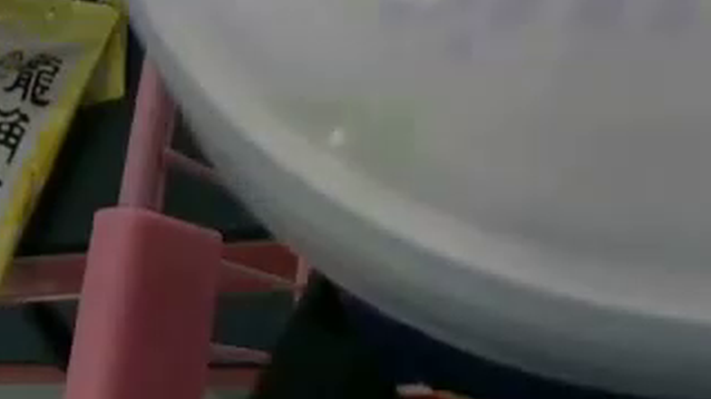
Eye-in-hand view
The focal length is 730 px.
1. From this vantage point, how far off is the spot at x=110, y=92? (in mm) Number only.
504
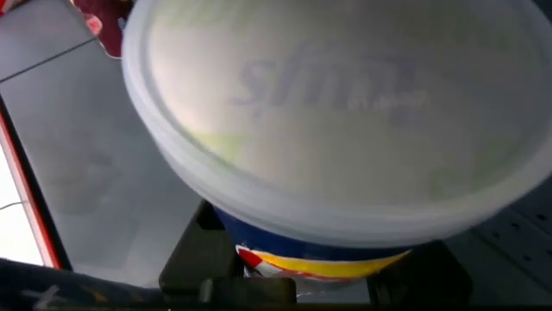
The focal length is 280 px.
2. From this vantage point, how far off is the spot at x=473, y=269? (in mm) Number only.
224
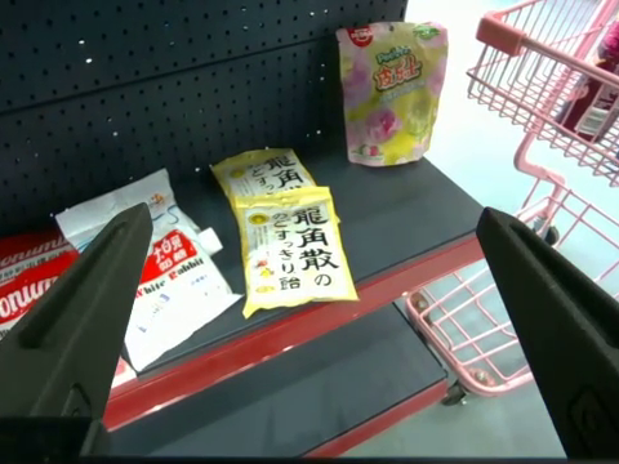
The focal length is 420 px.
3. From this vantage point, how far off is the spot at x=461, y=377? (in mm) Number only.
846
